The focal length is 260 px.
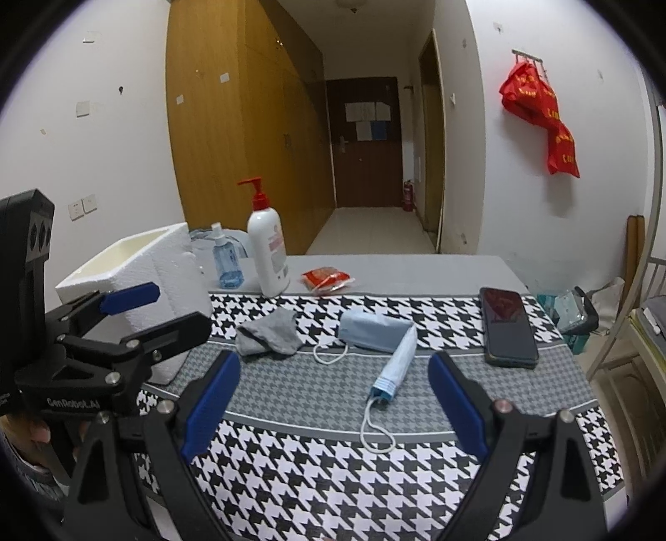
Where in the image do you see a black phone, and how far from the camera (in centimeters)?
(508, 327), 28.4 centimeters

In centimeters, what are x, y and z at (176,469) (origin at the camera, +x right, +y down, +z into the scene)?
(-4.1, 4.8, 4.3)

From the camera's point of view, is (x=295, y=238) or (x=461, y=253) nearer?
(x=461, y=253)

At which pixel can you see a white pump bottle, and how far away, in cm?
(267, 246), 38.2 cm

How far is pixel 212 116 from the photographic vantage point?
3.759 ft

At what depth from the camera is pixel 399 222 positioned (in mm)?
3076

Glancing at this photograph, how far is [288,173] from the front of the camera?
1.909 metres

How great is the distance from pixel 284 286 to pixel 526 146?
1317 millimetres

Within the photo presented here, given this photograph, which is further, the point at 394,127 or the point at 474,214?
the point at 394,127

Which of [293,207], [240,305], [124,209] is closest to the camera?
[240,305]

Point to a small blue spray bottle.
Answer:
(225, 260)

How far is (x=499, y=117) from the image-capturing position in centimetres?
82.9

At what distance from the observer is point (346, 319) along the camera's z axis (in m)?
0.299

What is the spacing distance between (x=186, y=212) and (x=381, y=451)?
1.817 m

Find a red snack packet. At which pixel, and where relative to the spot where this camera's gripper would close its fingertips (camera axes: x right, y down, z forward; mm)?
(327, 279), offset (-11, -42, 283)

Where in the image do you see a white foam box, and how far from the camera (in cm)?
[137, 271], 22.2 cm

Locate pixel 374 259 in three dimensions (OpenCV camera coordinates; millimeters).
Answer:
(82, -49, 518)

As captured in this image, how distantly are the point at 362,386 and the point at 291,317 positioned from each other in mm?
130

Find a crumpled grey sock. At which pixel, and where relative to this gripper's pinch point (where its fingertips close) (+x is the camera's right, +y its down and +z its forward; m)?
[269, 333], offset (-0.079, 0.024, 0.169)

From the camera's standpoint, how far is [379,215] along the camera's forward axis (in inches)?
132.84

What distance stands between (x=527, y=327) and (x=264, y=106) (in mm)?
1818

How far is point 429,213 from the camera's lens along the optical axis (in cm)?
262.1

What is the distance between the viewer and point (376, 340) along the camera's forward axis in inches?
11.52
